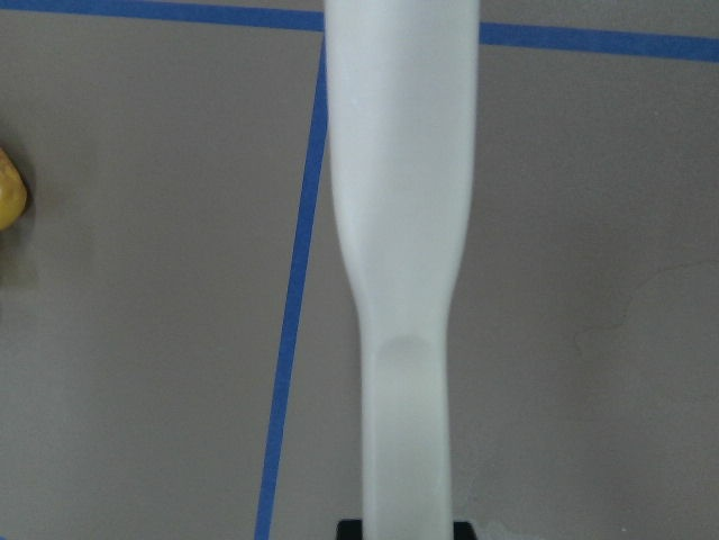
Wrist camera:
**Question:** Depth of the point at column 610, row 332 from the viewer in inches? Roughly is fine.
**Answer:** ~10 inches

**Question:** What is the depth value of the point at column 39, row 240 in inches? Roughly is fine.
**Answer:** ~14 inches

**Question:** Can you tell how far the point at column 639, row 100 is from the camera in inches? Roughly is fine.
**Answer:** ~10 inches

